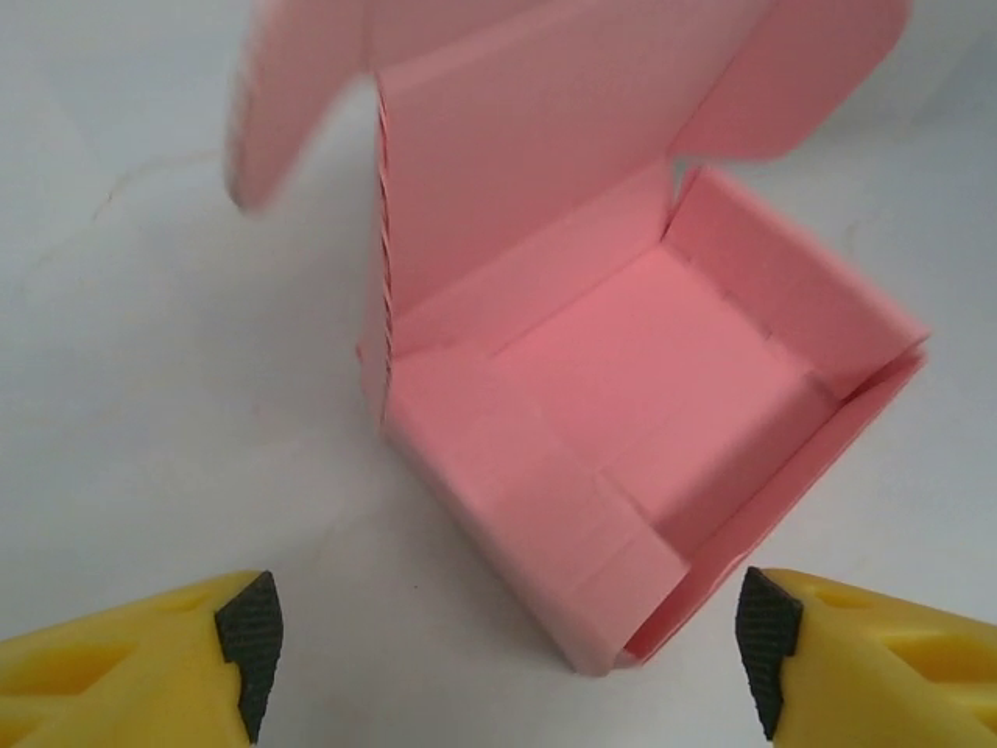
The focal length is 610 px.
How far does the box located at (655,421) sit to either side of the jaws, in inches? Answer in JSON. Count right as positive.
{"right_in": 2.1}
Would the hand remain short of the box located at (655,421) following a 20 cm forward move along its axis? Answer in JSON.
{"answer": false}
